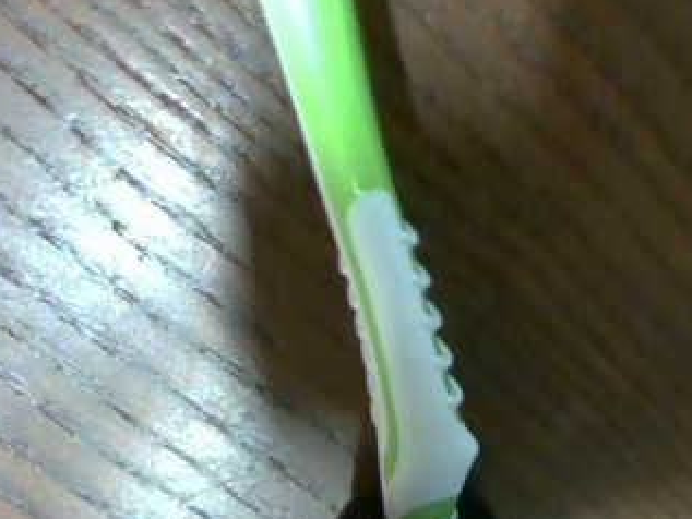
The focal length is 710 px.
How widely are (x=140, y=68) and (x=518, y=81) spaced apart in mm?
39

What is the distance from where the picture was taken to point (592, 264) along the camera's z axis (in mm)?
80

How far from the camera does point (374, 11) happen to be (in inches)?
2.82

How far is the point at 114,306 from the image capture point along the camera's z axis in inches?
3.36

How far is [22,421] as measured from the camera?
92 mm

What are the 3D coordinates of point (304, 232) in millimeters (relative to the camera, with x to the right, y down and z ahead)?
(-4, -3, 80)

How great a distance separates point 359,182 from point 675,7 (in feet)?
0.120

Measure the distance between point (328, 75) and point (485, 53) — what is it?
0.016 meters

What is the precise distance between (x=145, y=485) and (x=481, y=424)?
4.5 centimetres

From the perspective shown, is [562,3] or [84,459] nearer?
[562,3]

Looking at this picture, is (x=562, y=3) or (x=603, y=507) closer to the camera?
(x=562, y=3)

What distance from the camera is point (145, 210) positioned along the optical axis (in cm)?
8.1

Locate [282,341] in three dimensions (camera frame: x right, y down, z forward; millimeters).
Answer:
(-7, 10, 86)

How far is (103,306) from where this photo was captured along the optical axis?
0.085m

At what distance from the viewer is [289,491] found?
0.094 m

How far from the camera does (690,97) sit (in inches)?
2.85

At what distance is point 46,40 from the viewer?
0.075 meters

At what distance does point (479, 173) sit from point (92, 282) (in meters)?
0.046

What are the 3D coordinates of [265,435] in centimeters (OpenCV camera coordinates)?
(-1.0, 2.2, 9.1)
